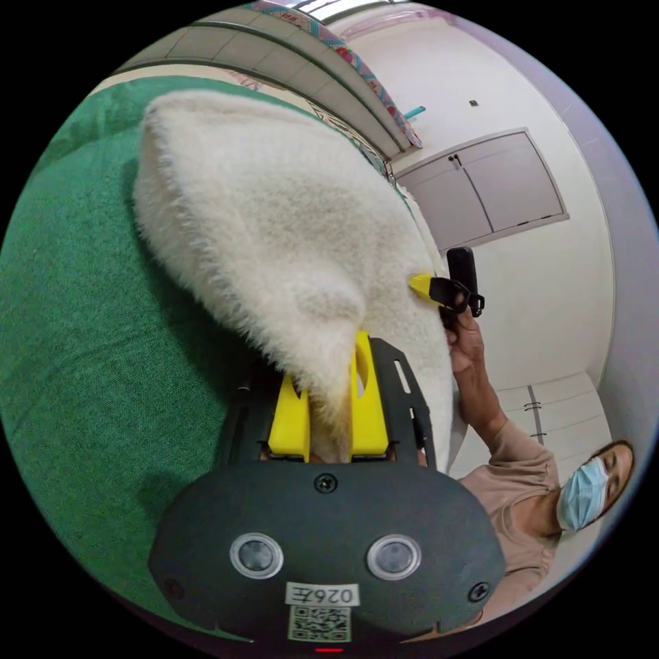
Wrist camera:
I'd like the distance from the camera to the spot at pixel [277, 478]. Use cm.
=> 4.6 cm
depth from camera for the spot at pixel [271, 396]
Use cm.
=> 8.0 cm
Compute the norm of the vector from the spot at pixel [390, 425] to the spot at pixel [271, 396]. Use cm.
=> 5.2 cm
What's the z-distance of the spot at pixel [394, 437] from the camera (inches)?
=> 2.5 in
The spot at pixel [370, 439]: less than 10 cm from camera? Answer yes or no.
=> yes
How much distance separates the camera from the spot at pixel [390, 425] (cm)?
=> 6.9 cm
